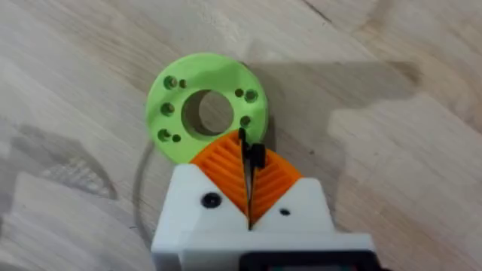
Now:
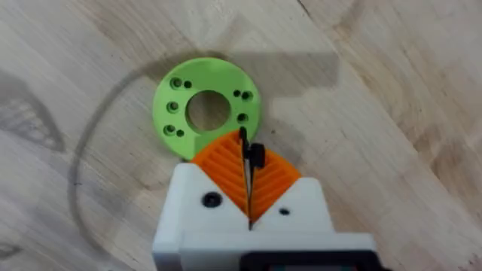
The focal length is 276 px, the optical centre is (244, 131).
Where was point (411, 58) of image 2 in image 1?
[468, 40]
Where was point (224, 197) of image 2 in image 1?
moved
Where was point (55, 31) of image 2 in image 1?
[94, 94]
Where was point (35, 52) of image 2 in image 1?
[81, 115]
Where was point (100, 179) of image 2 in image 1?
[151, 220]
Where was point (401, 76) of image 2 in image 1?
[458, 64]
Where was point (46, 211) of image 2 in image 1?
[111, 254]
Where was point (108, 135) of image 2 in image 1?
[151, 179]
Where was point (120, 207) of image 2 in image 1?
hidden
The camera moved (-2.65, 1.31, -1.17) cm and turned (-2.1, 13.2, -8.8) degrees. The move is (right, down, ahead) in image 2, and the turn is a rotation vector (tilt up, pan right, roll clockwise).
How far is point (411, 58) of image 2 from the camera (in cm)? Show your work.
In image 1: (468, 40)
Lens distortion: small
With the camera's turn undone = (468, 40) rotated by (2.1, -13.2, 8.8) degrees = (389, 69)
Disparity in x = 389 − 411 = -22 px
Pixels from centre = 389 − 244 = 145 px
Depth = (focal length × move right − pixels from centre × move ahead) / disparity = (276 × (-2.65) − 145 × (-1.17)) / (-22) = (-731.4 − (-169.65)) / (-22) = -561.75 / (-22) = 25.5 cm
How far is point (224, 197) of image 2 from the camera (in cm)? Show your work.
In image 1: it moved, so can't triangulate
Depth by eye ≈ 14.2 cm
